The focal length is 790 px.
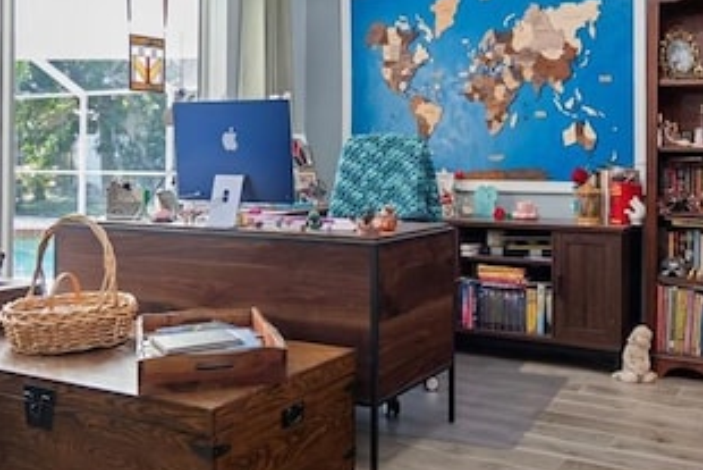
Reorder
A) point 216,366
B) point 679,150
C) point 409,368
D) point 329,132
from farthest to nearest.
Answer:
point 329,132 → point 679,150 → point 409,368 → point 216,366

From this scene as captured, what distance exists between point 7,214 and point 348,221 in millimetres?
1761

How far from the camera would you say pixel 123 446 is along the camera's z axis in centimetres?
222

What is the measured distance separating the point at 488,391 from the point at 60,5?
282cm

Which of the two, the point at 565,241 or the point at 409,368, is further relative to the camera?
the point at 565,241

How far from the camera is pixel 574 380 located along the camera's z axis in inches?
153

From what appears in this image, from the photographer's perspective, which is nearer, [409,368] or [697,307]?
[409,368]

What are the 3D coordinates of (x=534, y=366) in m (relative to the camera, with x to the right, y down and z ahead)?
(0.96, 0.68, 4.15)

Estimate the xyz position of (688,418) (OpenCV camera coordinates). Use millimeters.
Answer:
(1392, 753, 3257)

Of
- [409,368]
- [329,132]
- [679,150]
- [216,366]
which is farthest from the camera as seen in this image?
[329,132]

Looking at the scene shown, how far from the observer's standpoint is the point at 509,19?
4.52m

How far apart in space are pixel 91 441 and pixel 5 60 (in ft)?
7.01

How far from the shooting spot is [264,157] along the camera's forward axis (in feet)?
9.33

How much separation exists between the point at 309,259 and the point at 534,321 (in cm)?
188

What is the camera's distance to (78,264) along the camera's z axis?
130 inches

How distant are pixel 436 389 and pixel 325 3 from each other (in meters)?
2.79

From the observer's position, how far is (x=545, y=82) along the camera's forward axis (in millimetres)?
4423

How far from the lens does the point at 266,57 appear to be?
15.4 feet

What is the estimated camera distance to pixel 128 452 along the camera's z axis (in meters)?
2.21

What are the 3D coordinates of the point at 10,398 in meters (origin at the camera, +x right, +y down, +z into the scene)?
(-0.97, 0.46, 2.42)

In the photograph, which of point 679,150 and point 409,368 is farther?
point 679,150

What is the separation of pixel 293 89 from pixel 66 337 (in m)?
2.81

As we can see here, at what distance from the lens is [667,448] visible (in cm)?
293
